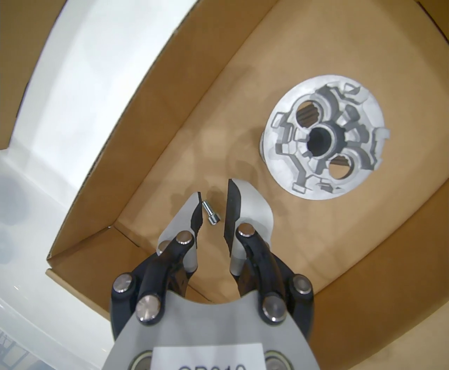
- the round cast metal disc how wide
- about 58 millimetres
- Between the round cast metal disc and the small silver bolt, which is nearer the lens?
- the round cast metal disc
